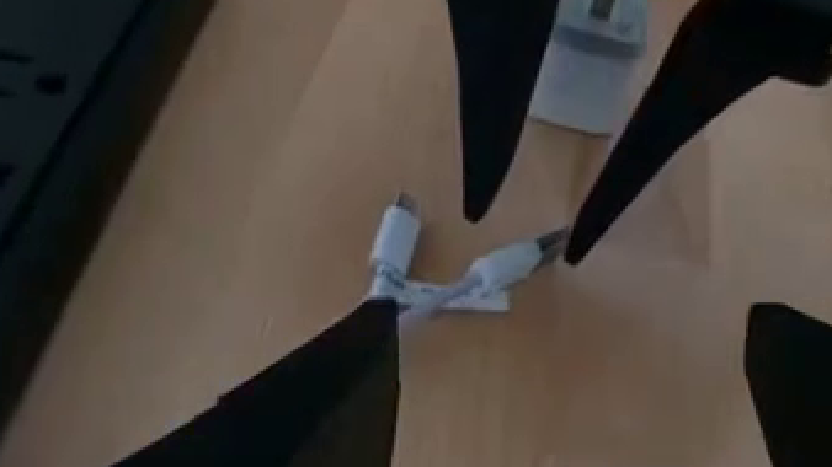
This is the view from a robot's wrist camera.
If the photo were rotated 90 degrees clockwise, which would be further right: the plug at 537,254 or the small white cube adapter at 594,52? The small white cube adapter.
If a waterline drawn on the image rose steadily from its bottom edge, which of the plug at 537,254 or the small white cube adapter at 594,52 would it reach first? The plug.
